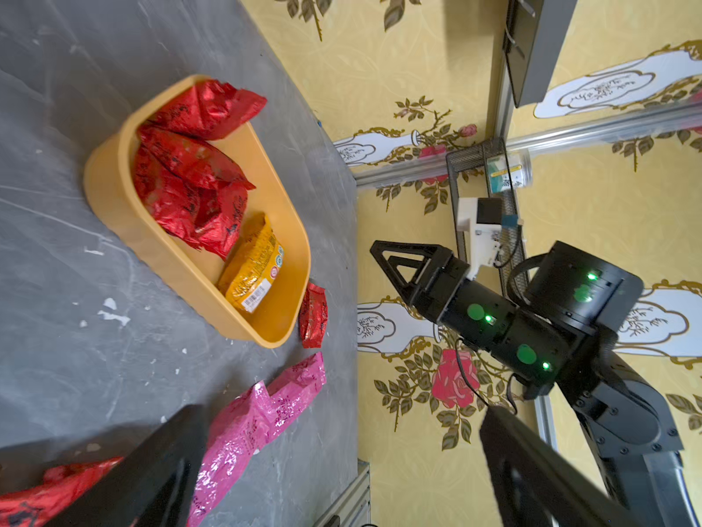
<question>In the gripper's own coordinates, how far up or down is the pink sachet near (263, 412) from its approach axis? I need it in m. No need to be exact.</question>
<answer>Down 0.21 m.</answer>
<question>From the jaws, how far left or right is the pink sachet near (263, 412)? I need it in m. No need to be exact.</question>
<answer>Left 0.08 m.</answer>
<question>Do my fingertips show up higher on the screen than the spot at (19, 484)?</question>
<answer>Yes.</answer>
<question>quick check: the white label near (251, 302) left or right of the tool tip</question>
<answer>Left.</answer>
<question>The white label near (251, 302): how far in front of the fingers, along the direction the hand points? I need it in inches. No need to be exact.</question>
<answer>9 in.</answer>
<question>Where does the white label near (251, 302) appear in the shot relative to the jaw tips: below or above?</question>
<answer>Above.</answer>
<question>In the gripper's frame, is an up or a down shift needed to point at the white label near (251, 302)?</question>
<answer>Down.</answer>
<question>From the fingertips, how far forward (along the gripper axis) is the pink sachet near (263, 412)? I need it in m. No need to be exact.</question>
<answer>0.16 m.</answer>
